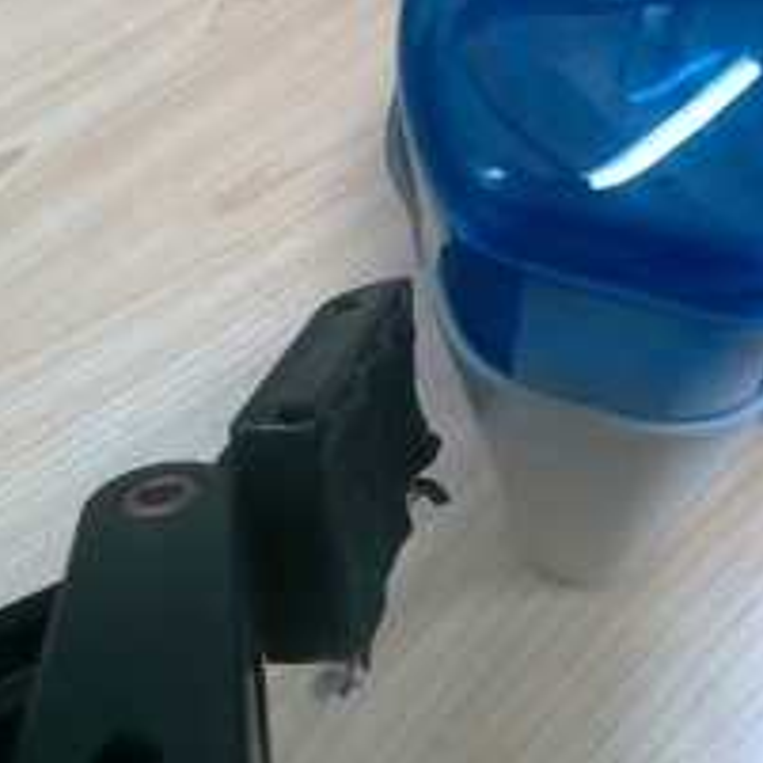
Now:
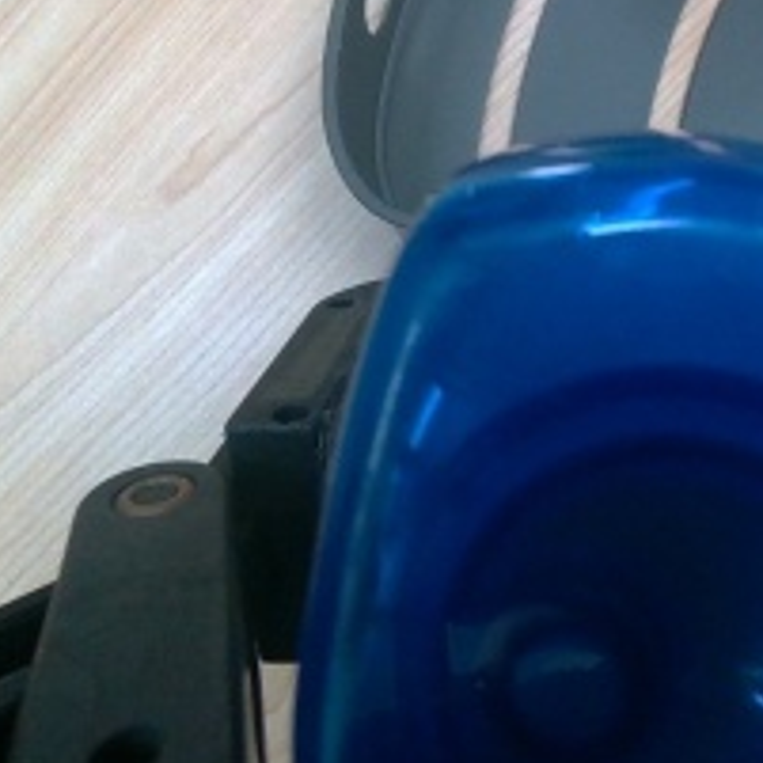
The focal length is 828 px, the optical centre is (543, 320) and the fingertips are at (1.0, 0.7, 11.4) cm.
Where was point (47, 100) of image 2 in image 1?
[138, 114]
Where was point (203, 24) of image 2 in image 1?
[289, 78]
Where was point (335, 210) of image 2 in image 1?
[370, 242]
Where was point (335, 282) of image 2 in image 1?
[348, 290]
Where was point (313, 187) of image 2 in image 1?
[357, 218]
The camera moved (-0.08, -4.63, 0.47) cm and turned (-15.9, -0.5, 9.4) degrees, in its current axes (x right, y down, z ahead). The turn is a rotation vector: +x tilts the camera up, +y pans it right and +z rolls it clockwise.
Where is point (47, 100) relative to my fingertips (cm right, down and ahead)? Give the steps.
Match in image 1: (138, 114)
Lens distortion: small
Without the rotation = (138, 114) rotated by (15.9, 0.5, -9.4) degrees = (54, -73)
Parallax in y = -73 - 100 = -173 px
Pixels from centre = -73 - 320 = -393 px
Depth = (focal length * move down - pixels from centre * move ahead) / parallax = (828 * (-4.63) - (-393) * 0.47) / (-173) = (-3833.64 - (-184.71)) / (-173) = -3648.93 / (-173) = 21.1 cm
Right of the camera = (x - centre x) * depth / focal length = (47 - 543) * 21.1 / 828 = -12.6 cm
Down from the camera = (y - centre y) * depth / focal length = (100 - 320) * 21.1 / 828 = -5.6 cm
Offset = (right, down, depth) - fingertips = (-12.6, -5.6, 21.1) - (1.0, 0.7, 11.4) = (-13.6, -6.3, 9.7) cm
Would the fingertips close on that exact spot? no
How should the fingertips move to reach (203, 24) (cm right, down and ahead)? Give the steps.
Match in image 1: (289, 78)
Lens distortion: small
Without the rotation = (289, 78) rotated by (15.9, 0.5, -9.4) degrees = (205, -146)
Parallax in y = -146 - 24 = -170 px
Pixels from centre = -146 - 320 = -466 px
Depth = (focal length * move down - pixels from centre * move ahead) / parallax = (828 * (-4.63) - (-466) * 0.47) / (-170) = (-3833.64 - (-219.02)) / (-170) = -3614.62 / (-170) = 21.3 cm
Right of the camera = (x - centre x) * depth / focal length = (203 - 543) * 21.3 / 828 = -8.7 cm
Down from the camera = (y - centre y) * depth / focal length = (24 - 320) * 21.3 / 828 = -7.6 cm
Offset = (right, down, depth) - fingertips = (-8.7, -7.6, 21.3) - (1.0, 0.7, 11.4) = (-9.7, -8.3, 9.9) cm
Would the fingertips close on that exact spot? no
